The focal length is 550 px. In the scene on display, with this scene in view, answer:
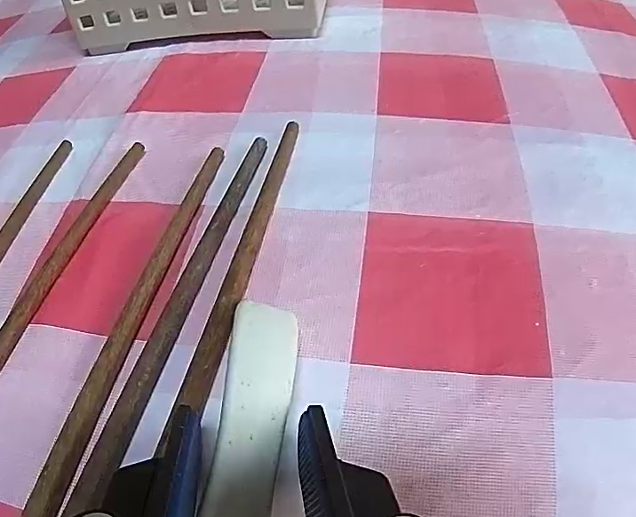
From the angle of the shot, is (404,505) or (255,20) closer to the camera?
(404,505)

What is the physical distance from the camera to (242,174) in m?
0.198

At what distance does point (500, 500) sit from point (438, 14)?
0.261m

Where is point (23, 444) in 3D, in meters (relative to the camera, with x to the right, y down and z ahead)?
(-0.081, 0.052, 0.131)

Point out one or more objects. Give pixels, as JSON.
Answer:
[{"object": "short cream spoon", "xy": [256, 398]}]

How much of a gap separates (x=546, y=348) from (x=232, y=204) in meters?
0.113

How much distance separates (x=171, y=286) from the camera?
0.167 m

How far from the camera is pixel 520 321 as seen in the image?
151mm

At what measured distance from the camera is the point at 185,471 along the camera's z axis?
90mm

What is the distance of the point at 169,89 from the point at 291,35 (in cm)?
7.2

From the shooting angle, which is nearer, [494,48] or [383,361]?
[383,361]

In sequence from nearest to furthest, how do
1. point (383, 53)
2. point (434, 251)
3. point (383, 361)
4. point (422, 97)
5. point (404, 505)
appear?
point (404, 505), point (383, 361), point (434, 251), point (422, 97), point (383, 53)

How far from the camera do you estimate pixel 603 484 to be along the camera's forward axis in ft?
0.383

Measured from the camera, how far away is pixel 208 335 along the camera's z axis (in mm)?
153

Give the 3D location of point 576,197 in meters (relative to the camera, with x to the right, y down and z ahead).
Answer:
(0.094, -0.023, 0.182)

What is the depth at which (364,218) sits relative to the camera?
0.591 ft

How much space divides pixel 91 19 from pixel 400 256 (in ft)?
0.750

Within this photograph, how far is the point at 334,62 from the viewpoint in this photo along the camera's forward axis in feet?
0.829
